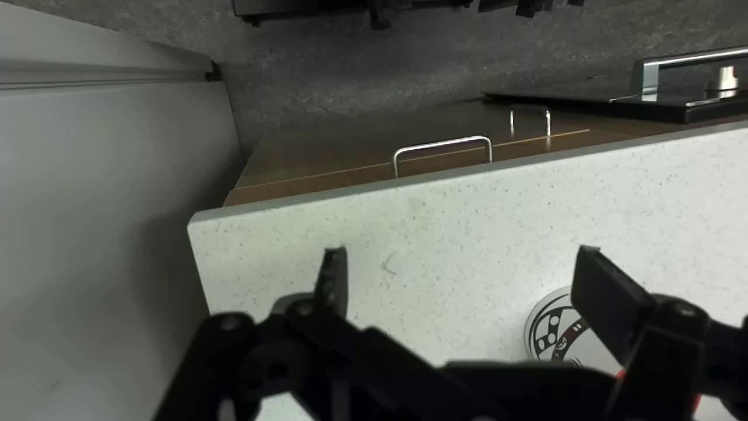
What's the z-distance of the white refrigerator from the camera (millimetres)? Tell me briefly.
Depth: 391 mm.

